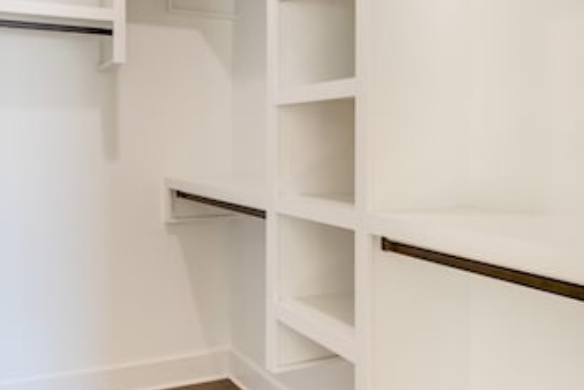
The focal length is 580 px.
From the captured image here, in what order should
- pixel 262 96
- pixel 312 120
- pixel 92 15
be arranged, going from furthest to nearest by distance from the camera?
1. pixel 262 96
2. pixel 92 15
3. pixel 312 120

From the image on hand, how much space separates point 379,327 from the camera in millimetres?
1540

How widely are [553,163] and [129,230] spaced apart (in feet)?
6.40

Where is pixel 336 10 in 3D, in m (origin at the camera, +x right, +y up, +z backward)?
(0.14, 0.61, -1.87)

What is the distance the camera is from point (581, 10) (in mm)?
1375

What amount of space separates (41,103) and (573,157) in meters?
2.13

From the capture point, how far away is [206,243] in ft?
9.83

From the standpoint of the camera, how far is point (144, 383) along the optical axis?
2.88m

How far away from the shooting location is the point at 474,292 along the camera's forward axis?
5.57 ft

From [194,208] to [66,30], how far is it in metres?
1.04

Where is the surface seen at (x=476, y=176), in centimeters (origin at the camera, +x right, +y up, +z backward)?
(50, 6, -164)

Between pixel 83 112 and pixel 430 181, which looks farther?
pixel 83 112

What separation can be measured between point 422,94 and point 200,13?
1630 mm

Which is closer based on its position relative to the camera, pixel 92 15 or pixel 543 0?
pixel 543 0

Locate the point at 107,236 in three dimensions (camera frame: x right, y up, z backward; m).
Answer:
(-0.88, -0.19, -2.74)

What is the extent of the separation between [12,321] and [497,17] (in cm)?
231

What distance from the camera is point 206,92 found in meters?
2.90

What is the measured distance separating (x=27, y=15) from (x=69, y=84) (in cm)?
41

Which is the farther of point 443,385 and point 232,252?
point 232,252

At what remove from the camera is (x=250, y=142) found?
2817 millimetres

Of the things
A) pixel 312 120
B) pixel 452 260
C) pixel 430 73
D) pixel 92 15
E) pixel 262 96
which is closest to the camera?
pixel 452 260

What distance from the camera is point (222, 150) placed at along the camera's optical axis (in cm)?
296

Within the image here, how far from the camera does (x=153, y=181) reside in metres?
2.82
